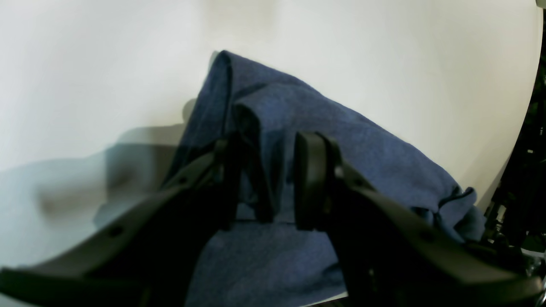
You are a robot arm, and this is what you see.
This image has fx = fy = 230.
Q: For the point at column 230, row 39 and the point at column 496, row 24, whose distance to the camera is larger?
A: point at column 496, row 24
Q: How far is the point at column 449, row 18 from where the picture was taken? I need it in centimeters. Round it.
A: 25
Q: What's the camera depth reading for the point at column 454, row 35? I need it in centimeters. Round it.
A: 26
Q: Which one's further back, the point at column 520, row 102 or the point at column 168, row 154?
A: point at column 520, row 102
Q: Straight-line distance, the point at column 449, row 18 to the point at column 496, row 24? I need it in centimeters. Round it.
A: 16
